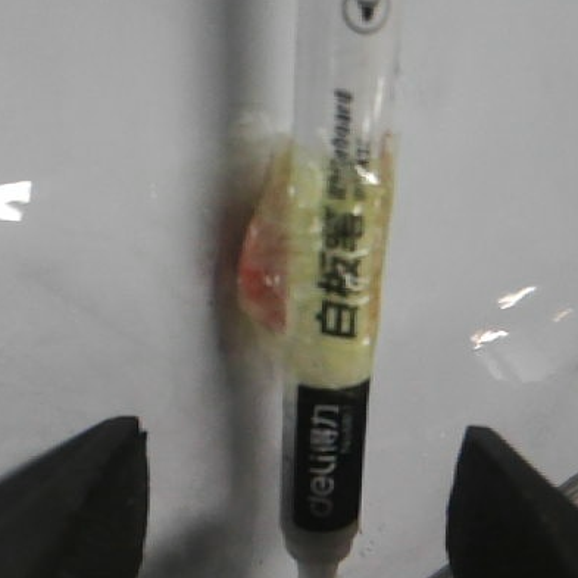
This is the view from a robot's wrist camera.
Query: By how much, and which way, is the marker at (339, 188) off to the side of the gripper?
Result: Right 0.2 inches
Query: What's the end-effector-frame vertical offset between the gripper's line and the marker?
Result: Up 1.8 inches
